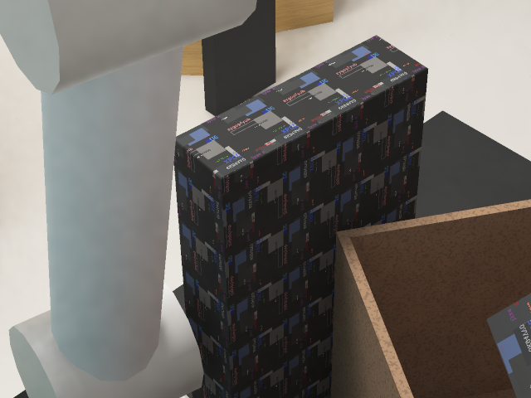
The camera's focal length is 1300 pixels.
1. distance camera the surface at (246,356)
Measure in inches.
39.9 inches
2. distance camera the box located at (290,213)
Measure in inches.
37.5 inches
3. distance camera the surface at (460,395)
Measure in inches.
44.2 inches
